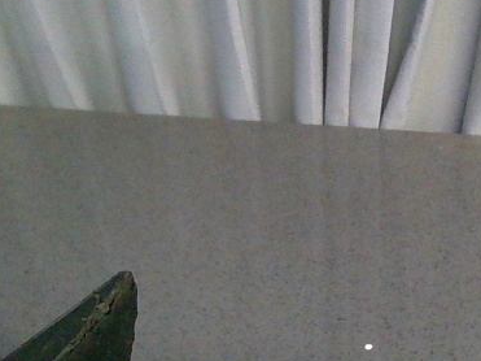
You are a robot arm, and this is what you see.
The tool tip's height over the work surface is 238 millimeters.
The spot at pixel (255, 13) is 140 millimeters above the work surface.
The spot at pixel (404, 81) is 72 millimeters above the work surface.
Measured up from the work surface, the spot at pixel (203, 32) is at 116 millimeters.
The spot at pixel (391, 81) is 67 millimeters above the work surface.
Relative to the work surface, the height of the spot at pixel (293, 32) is 120 millimeters.
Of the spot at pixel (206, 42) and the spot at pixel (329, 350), the spot at pixel (329, 350) is lower.
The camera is 311 millimeters above the work surface.
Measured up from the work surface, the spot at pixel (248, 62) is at 82 millimeters.
